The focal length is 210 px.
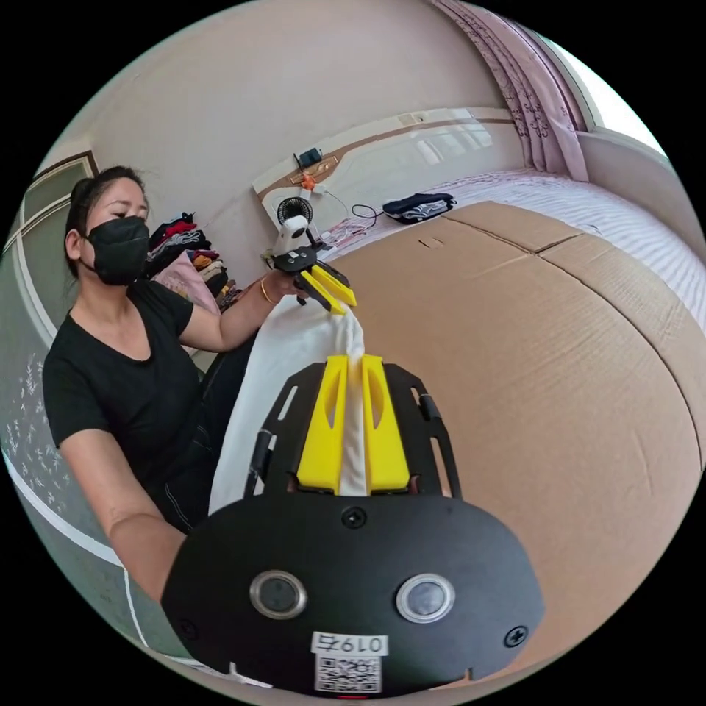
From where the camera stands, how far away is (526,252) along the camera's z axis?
38.3cm

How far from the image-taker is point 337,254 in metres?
0.949

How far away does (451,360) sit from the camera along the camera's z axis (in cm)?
30.0

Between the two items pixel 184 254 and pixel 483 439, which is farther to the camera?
pixel 184 254

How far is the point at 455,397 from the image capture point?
0.854 feet

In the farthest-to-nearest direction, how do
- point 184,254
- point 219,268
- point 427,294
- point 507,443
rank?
point 219,268
point 184,254
point 427,294
point 507,443

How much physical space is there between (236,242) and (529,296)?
209.7 centimetres

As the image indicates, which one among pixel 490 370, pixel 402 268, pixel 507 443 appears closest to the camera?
pixel 507 443

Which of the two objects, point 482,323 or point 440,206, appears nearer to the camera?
point 482,323

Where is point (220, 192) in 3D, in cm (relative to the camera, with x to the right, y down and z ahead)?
(-116.0, -140.5, 119.1)

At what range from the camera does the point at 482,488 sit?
0.570ft

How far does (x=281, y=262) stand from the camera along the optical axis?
1.305 feet

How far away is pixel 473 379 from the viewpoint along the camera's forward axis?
0.264 m

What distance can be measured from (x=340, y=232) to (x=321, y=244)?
0.196 m

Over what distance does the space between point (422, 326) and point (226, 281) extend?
6.430ft

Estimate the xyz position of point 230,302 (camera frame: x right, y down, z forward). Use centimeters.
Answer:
(-109.4, -47.0, 156.4)

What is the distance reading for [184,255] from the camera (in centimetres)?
113.4

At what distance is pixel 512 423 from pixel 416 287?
36.5 cm

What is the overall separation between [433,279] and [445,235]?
0.309 meters

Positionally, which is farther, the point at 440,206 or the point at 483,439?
the point at 440,206

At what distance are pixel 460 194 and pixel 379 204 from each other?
1.992ft

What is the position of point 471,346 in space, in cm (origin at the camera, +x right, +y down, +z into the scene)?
(18.4, -1.7, 30.0)

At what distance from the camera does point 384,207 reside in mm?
1073
